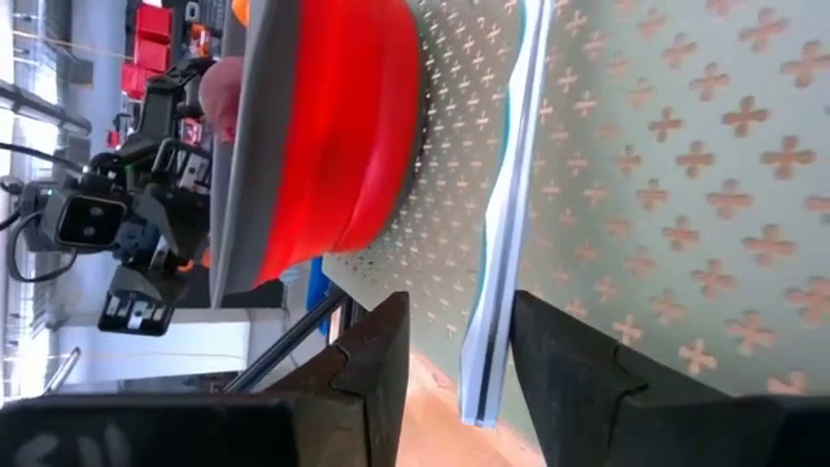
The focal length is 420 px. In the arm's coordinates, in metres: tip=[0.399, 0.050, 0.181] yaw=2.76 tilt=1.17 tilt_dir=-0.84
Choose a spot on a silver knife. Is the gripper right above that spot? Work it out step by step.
Silver knife: at (499, 260)
Spot straight below the gripper: (479, 305)
Gap right in the picture ≈ 0.003 m
Gap up in the picture ≈ 0.012 m
Picture right, in the arm's axes = (cos(yaw), sin(yaw)) = (cos(2.76), sin(2.76)) = (-0.928, 0.372)
Picture up, in the arm's axes = (-sin(yaw), cos(yaw)) = (-0.372, -0.928)
Move = gap right · picture right + gap up · picture up = 0.003 · (-0.928, 0.372) + 0.012 · (-0.372, -0.928) = (-0.007, -0.010) m
New position = tip + move = (0.399, 0.050) + (-0.007, -0.010) = (0.392, 0.040) m
Length of the move = √((-0.007)² + (-0.010)²) = 0.012 m
Lined up (within 0.02 m)? 0.012 < 0.02, so yes
